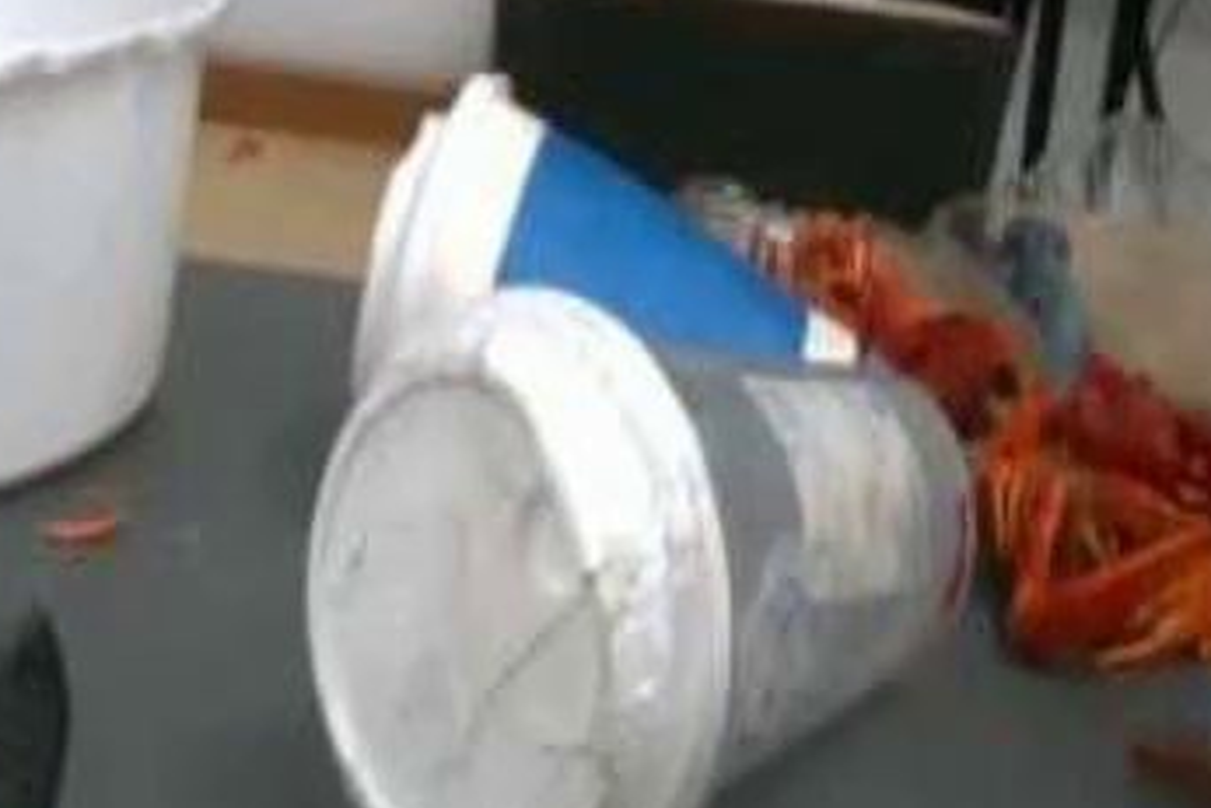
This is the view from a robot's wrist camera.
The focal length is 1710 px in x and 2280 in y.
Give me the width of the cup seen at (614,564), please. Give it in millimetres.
The real-world width of the cup seen at (614,564) is close to 118 mm.
